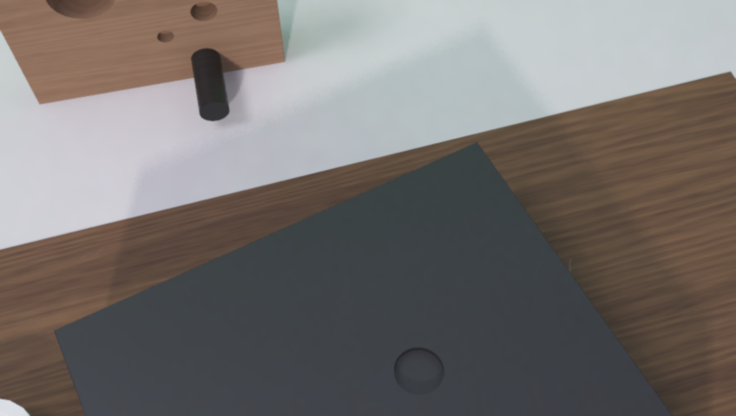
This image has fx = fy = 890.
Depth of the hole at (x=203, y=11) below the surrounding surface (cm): 1.0
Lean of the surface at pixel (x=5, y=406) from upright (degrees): 89
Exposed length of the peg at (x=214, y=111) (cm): 3.6
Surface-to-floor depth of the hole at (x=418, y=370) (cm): 0.3
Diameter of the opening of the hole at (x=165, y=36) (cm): 0.8
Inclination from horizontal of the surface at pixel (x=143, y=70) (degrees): 90
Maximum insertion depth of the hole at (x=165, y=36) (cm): 0.6
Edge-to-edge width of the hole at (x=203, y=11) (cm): 1.3
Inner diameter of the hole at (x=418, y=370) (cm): 1.9
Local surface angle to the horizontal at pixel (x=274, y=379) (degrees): 0
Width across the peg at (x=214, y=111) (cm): 1.5
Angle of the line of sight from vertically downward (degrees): 31
